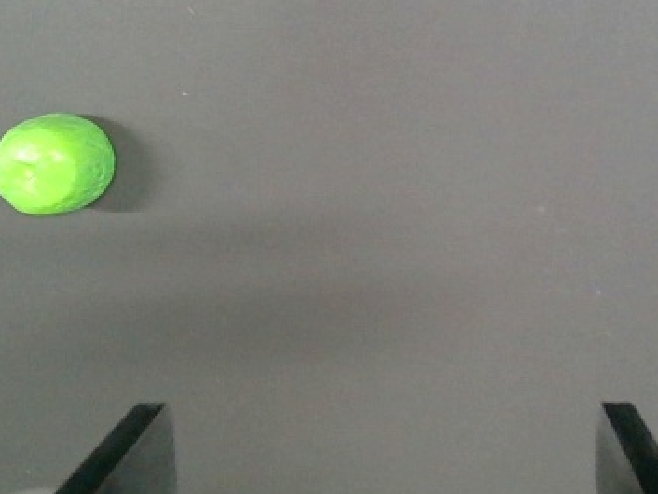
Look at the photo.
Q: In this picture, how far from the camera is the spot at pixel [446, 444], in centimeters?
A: 63.4 centimeters
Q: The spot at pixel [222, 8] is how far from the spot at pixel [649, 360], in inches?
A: 17.6 inches
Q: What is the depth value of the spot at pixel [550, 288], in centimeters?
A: 57.8 centimeters
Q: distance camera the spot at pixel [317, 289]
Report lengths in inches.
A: 23.7 inches
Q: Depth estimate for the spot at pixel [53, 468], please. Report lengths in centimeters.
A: 68.6 centimeters
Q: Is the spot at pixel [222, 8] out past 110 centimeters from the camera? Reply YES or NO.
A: NO
